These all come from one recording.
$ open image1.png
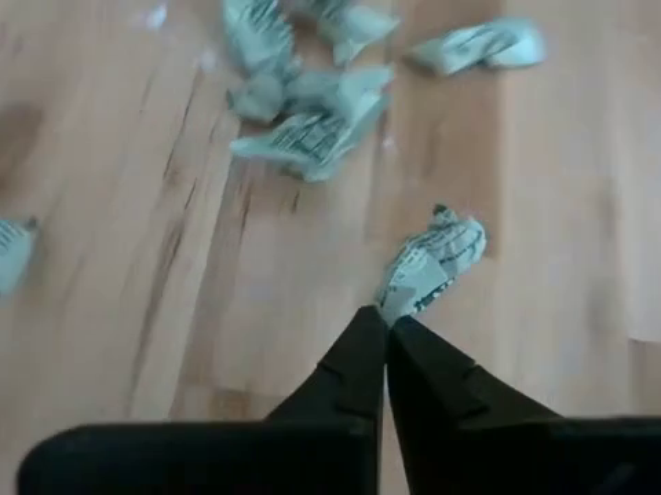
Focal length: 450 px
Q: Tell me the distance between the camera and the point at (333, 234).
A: roughly 5.3 inches
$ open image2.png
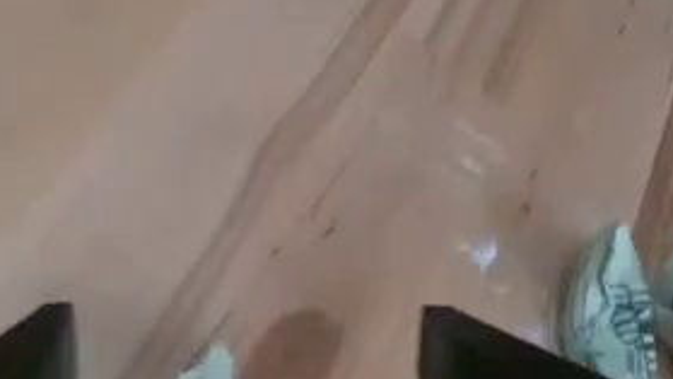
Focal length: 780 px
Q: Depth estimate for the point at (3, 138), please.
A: roughly 6.5 inches
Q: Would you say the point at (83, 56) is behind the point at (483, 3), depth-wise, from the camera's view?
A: no
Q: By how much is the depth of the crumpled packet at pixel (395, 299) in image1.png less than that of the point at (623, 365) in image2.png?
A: 2.9 inches
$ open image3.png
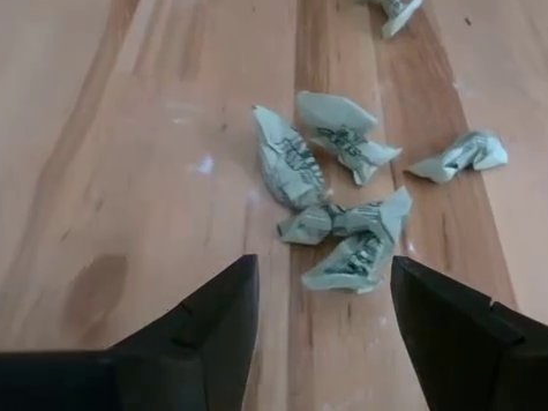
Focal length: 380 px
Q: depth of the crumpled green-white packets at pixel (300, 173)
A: roughly 5.9 inches
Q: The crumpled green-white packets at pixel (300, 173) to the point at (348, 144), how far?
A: roughly 1.0 inches
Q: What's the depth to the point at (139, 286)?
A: roughly 5.1 inches
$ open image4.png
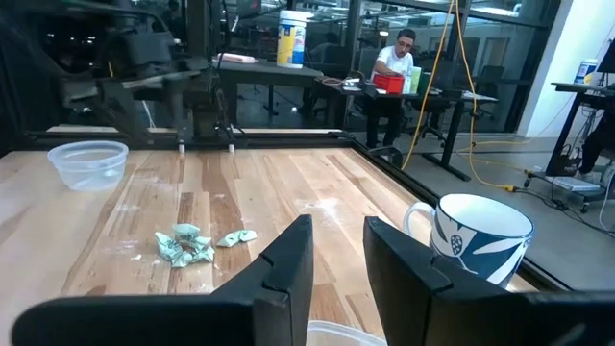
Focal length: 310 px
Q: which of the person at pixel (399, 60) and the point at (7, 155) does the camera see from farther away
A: the person at pixel (399, 60)
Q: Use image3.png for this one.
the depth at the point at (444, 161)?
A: roughly 6.0 inches
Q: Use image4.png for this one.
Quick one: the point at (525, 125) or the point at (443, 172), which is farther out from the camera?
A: the point at (525, 125)
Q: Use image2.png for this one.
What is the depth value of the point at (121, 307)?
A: roughly 6.3 inches
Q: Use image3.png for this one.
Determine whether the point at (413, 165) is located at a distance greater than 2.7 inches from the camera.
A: yes
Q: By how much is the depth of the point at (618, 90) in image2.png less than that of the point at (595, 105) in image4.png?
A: 96.1 inches
